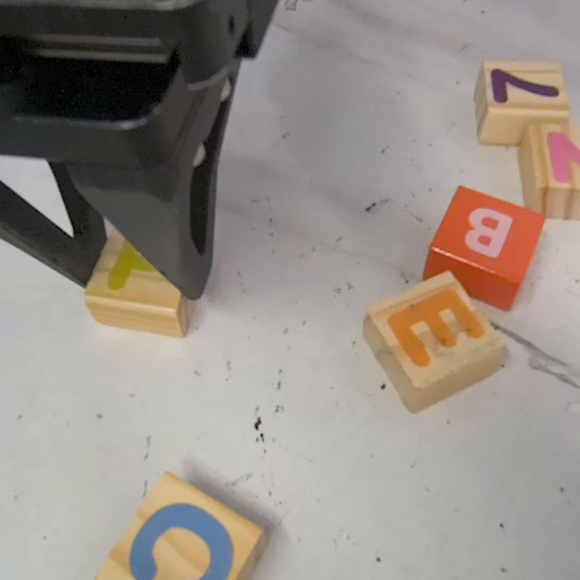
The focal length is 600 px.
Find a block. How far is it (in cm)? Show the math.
Position in the image: (439, 359)
Opposite edges: (382, 367), (480, 314)
Size in the image = √((480 − 382)² + (367 − 314)²) = 111 px
Real size ≈ 3.2 cm
Depth = focal length × real size ÷ size in the image = 600 × 3.2 ÷ 111 = 17.3 cm
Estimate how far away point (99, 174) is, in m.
0.110
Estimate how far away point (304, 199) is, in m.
0.218
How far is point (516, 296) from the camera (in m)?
0.195
